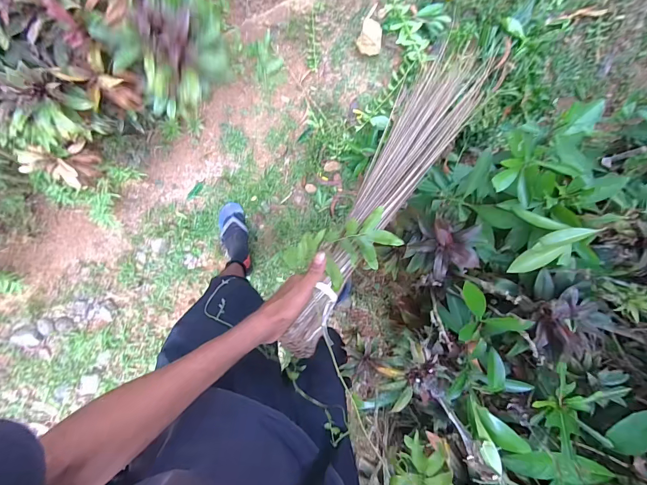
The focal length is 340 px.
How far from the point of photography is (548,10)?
1171 millimetres

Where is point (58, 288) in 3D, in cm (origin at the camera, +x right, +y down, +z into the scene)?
(-102.0, 17.8, 130.7)

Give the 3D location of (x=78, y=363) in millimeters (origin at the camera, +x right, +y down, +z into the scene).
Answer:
(-968, 478, 1340)

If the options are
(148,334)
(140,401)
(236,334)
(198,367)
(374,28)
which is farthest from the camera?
(148,334)

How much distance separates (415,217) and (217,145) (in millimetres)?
820

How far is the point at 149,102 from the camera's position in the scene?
0.73 metres

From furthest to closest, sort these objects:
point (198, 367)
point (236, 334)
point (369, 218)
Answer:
1. point (369, 218)
2. point (236, 334)
3. point (198, 367)

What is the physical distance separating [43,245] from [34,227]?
0.240 ft

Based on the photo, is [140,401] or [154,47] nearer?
[140,401]

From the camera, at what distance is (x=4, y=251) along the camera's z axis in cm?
125.7

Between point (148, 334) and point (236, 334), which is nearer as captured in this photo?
point (236, 334)

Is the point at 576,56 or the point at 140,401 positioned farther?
the point at 576,56

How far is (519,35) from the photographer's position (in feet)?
3.65

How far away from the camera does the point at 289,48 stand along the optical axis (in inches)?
49.92

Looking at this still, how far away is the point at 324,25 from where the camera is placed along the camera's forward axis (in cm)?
125.2

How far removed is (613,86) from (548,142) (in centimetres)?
91.8

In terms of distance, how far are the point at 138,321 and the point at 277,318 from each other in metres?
1.13

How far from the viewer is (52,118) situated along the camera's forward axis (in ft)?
2.05

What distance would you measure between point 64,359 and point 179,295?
0.52 m

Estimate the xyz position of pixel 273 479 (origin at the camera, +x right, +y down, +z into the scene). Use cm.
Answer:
(-5.9, 28.3, 40.4)

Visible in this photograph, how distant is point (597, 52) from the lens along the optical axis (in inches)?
47.20

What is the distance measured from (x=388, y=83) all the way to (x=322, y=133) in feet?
0.98

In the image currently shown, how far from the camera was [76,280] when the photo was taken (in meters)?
1.31
